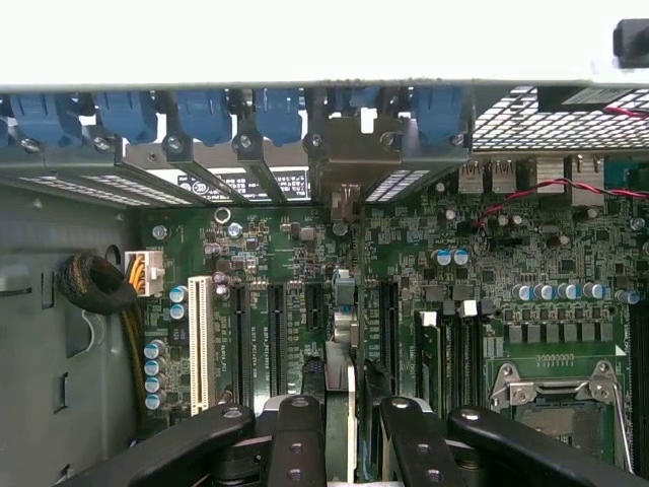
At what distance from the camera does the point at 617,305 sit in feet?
0.738

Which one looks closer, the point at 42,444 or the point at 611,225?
the point at 42,444

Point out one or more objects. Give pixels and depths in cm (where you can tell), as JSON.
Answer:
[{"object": "processor socket", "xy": [553, 391], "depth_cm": 22.2}, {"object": "white connector", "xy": [199, 345], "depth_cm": 20.8}, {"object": "green motherboard", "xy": [507, 253], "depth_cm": 22.4}, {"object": "gpu", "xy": [348, 304]}]

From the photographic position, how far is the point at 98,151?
0.113 m

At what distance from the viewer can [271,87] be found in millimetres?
74

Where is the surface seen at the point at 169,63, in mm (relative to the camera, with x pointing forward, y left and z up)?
(71, 28, 33)

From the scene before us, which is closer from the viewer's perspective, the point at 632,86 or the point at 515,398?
the point at 632,86

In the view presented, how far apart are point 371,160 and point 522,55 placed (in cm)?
5.0

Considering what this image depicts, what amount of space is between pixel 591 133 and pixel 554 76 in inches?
4.50

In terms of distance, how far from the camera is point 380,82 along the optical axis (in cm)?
7.4

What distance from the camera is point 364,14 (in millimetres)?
73

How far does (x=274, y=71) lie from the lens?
0.072 m

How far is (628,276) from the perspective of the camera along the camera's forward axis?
22.5 cm

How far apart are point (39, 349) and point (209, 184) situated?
0.090 meters

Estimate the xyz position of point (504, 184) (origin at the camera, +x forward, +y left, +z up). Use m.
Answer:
(0.208, -0.095, 0.034)

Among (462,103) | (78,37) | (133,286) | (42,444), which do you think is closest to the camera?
(78,37)

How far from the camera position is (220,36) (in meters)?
0.072
